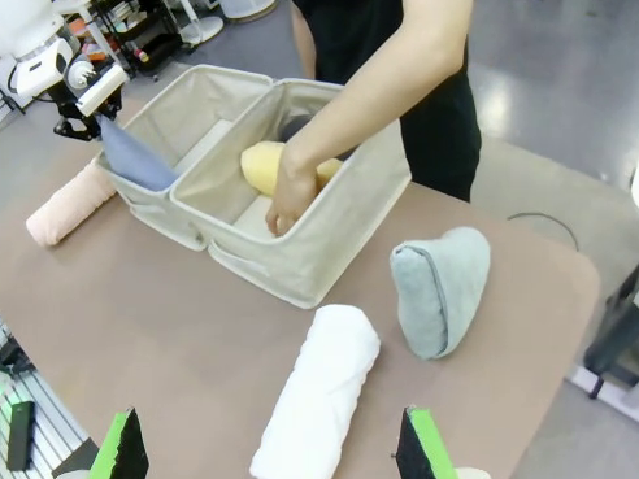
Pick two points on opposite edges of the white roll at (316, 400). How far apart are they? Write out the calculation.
True span ≈ 7.8 cm
Edge pixels: (285, 388), (351, 415)
Apparent span = √((351 − 285)² + (415 − 388)²) = 71 px
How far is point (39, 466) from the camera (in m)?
0.825
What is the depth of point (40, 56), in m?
0.515
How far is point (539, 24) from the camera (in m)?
2.081
